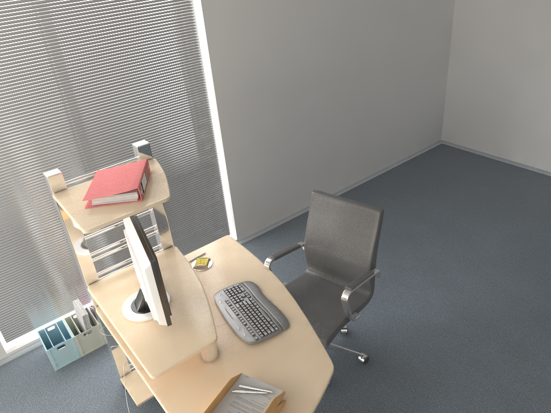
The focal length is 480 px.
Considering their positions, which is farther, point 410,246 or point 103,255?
point 410,246

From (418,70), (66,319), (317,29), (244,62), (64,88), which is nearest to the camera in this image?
(64,88)

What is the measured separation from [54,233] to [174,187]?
955mm

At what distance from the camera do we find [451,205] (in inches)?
184

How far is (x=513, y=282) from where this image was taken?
367 cm

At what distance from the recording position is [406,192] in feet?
16.3

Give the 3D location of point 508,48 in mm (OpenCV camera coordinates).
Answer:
(2388, -1617, 4884)

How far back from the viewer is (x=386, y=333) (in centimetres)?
333

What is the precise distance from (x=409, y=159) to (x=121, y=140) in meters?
3.46

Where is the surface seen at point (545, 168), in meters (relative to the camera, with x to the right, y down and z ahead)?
(2.86, -0.40, 5.05)

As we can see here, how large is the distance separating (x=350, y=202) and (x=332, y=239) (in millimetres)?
269

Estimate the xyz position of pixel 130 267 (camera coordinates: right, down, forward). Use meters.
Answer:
(-0.84, 0.35, 2.75)

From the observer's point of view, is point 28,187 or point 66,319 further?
point 66,319

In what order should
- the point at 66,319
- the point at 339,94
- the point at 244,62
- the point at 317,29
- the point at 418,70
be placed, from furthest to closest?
the point at 418,70 → the point at 339,94 → the point at 317,29 → the point at 244,62 → the point at 66,319

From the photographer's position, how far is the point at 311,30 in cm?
407

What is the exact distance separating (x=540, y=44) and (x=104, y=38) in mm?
4019

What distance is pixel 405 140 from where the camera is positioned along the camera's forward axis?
549 centimetres

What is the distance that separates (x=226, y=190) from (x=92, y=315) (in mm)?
1487

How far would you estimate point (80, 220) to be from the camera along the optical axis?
209cm

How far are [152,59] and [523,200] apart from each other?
3663 mm

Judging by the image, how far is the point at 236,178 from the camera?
414 cm

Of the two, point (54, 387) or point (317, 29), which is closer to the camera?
point (54, 387)

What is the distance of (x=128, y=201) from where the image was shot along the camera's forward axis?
2193 millimetres
